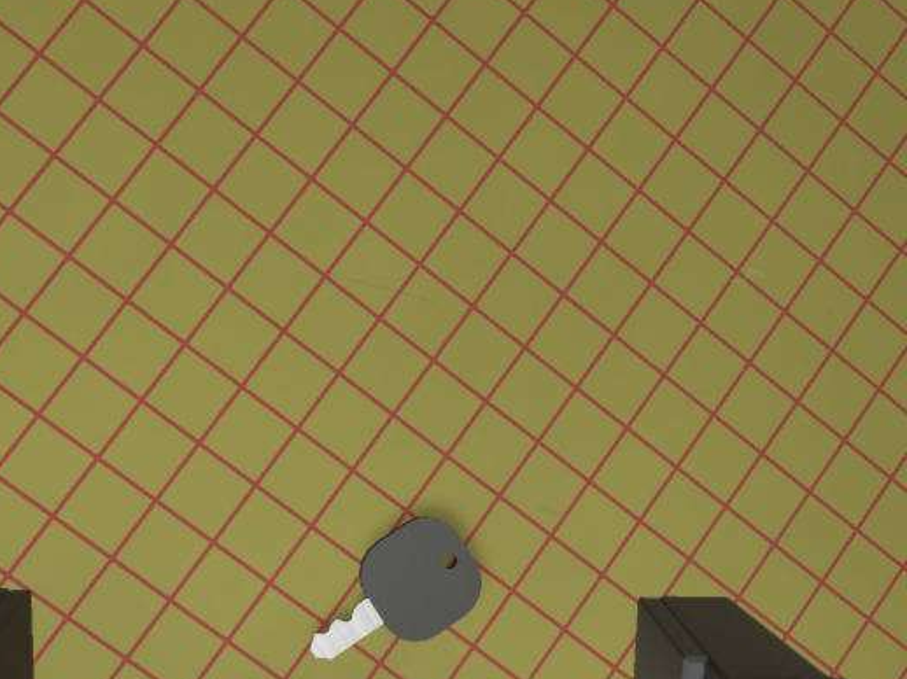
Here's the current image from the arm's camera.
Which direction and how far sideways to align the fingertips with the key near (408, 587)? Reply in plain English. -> Approximately 2 centimetres right.
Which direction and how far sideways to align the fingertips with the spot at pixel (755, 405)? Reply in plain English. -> Approximately 11 centimetres right.
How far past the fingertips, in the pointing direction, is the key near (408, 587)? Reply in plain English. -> Looks like 15 centimetres.
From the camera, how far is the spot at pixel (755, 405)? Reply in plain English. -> The camera is 30 centimetres from the spot at pixel (755, 405).
